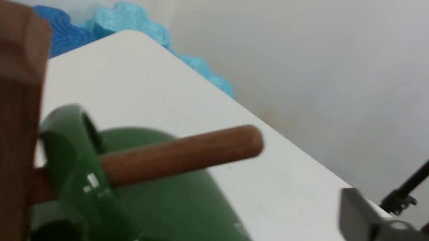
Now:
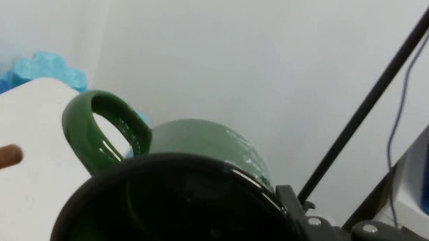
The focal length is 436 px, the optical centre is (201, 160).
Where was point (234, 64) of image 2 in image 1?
[329, 29]
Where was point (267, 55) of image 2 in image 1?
[371, 21]
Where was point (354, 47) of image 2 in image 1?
out of view
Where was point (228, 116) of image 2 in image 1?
[312, 88]
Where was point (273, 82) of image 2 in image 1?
[372, 53]
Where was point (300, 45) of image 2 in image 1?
[414, 12]
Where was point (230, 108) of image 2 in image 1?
[315, 79]
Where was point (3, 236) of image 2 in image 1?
hidden
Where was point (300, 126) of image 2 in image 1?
[397, 106]
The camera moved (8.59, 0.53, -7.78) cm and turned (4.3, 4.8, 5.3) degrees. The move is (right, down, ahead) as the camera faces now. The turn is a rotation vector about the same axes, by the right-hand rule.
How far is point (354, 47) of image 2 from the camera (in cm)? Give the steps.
In image 1: out of view, so can't triangulate
Estimated depth ≈ 91.1 cm
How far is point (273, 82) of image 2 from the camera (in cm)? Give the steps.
In image 1: (372, 53)
Lens distortion: small
With the camera's turn undone = (372, 53) rotated by (-4.3, -4.8, -5.3) degrees = (320, 77)
Parallax in x = 320 − 273 = 47 px
Pixels from centre = 320 − 201 = 119 px
Depth = (focal length × move right − pixels from centre × move ahead) ÷ parallax = (436 × 8.59 − 119 × (-7.78)) ÷ 47 = (3745.24 − (-925.82)) ÷ 47 = 4671.06 ÷ 47 = 99.4 cm
